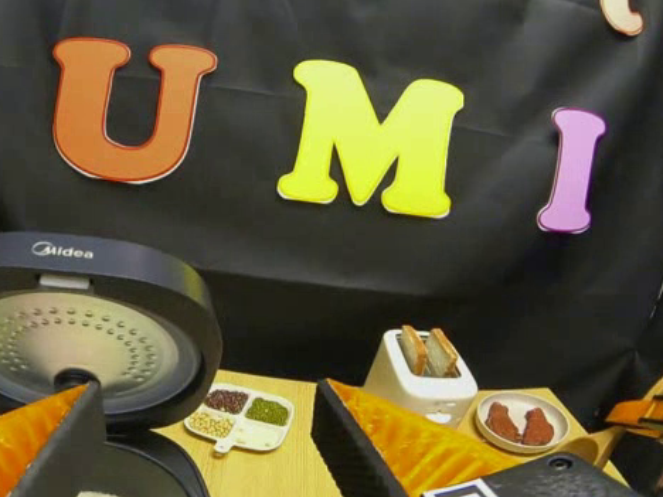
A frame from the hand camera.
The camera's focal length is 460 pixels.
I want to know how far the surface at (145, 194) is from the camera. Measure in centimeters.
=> 75.5
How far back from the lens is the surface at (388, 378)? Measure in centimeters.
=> 62.2
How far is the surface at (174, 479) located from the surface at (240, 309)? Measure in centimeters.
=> 49.6
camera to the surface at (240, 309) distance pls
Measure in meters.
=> 0.822
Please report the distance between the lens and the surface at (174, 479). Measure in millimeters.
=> 341
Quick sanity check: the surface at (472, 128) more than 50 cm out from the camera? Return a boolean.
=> True
